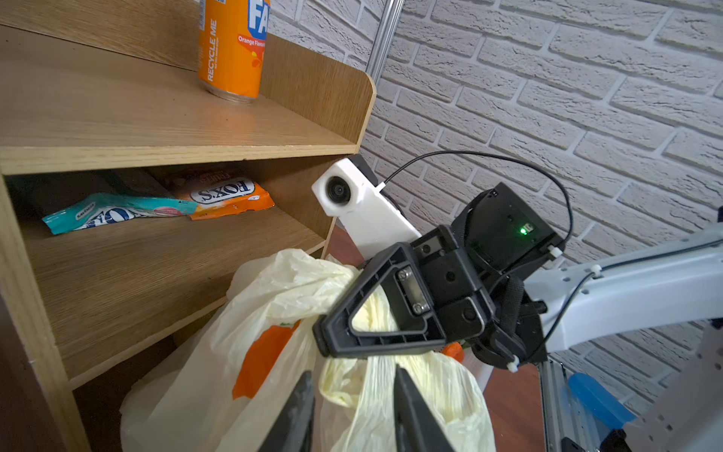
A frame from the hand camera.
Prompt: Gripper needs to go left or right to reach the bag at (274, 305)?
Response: left

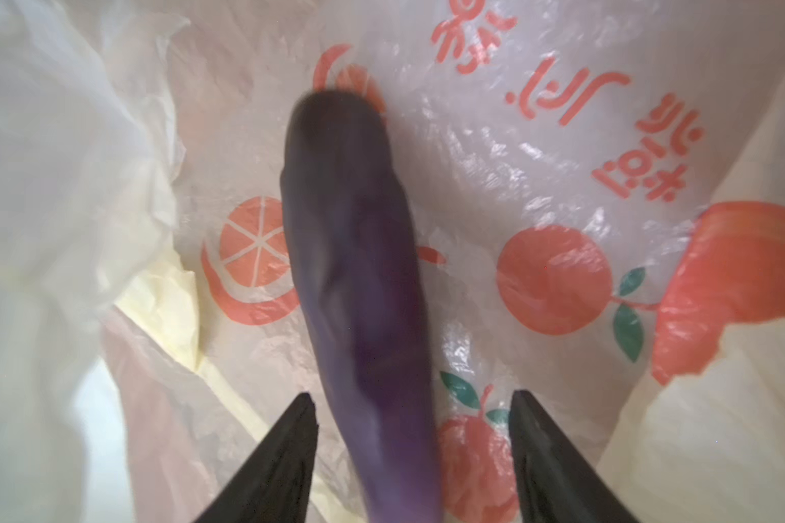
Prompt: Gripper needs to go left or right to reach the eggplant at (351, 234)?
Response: left

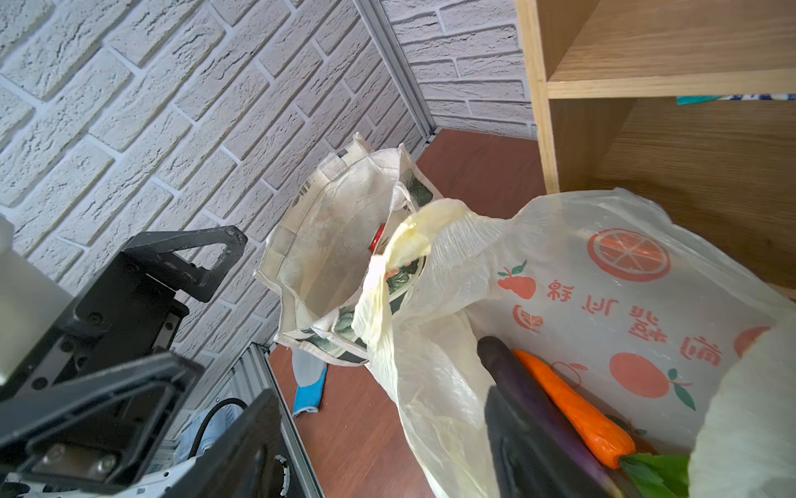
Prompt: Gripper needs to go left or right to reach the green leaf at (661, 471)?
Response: right

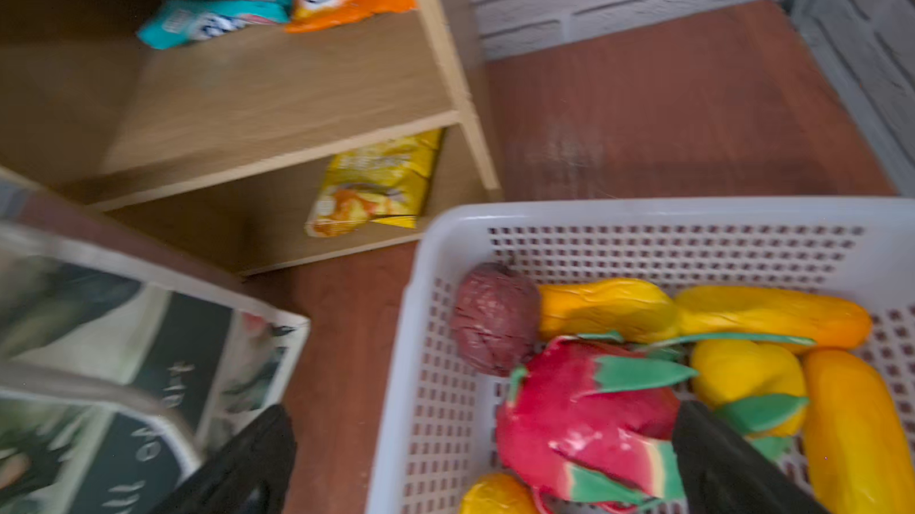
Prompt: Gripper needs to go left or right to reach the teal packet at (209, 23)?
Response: left

